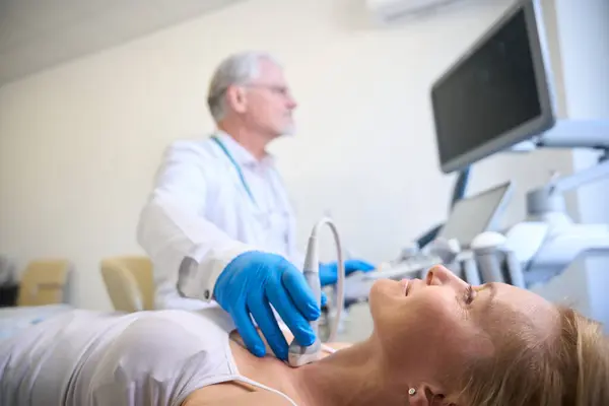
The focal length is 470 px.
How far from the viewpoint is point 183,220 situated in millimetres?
932

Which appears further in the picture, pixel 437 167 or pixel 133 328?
pixel 437 167

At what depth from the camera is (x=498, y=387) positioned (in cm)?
53

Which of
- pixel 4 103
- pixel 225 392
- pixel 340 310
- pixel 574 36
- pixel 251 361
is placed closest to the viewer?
pixel 225 392

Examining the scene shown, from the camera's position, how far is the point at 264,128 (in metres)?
1.43

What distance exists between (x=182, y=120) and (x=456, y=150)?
117 centimetres

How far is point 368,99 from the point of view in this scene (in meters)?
1.79

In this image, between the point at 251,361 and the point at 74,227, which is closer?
the point at 251,361

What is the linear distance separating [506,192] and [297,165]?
94 cm

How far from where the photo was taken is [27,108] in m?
1.93

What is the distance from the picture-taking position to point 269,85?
143 cm

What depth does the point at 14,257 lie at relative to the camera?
74.2 inches

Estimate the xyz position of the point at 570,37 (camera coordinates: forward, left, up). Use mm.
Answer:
(1560, -890, 554)

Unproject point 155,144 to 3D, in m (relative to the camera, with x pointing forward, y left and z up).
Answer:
(1.95, 0.62, 0.24)

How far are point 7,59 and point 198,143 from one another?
3.34 ft

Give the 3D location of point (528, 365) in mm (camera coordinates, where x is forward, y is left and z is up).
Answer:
(532, -255, -186)

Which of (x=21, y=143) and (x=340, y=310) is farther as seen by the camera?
(x=21, y=143)

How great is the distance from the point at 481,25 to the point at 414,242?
2.76ft

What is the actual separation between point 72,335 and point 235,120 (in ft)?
2.88

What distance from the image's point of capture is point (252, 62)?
1.42 meters

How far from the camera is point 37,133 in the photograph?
1.98 metres

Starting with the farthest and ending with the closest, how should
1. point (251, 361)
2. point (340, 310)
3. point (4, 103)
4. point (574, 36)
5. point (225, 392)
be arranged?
point (4, 103) > point (574, 36) > point (340, 310) > point (251, 361) > point (225, 392)

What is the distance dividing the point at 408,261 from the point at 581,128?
487 millimetres
